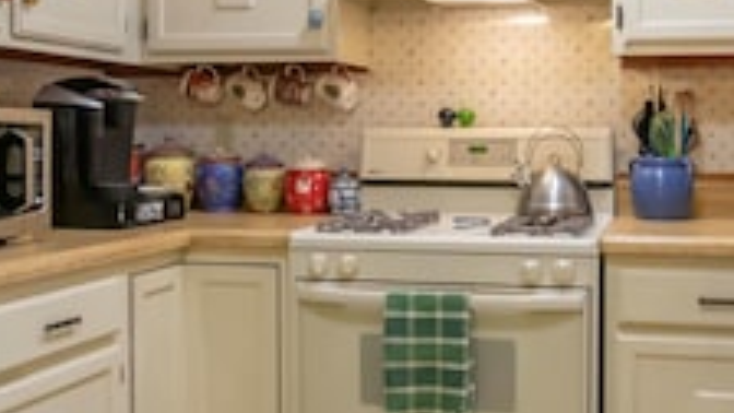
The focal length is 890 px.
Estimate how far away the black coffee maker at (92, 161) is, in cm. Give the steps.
Endpoints: (85, 75), (85, 227)
Actual size ≈ 36.8 cm
Apparent size = 227 − 75 = 152 px
Distance from the camera = focal length × actual size / apparent size = 890 × 36.8 / 152 = 215.5 cm
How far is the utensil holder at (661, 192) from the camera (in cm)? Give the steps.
Endpoints: (628, 187), (694, 187)
Actual size ≈ 17.8 cm
Apparent size = 694 − 628 = 66 px
Distance from the camera = focal length × actual size / apparent size = 890 × 17.8 / 66 = 240.0 cm
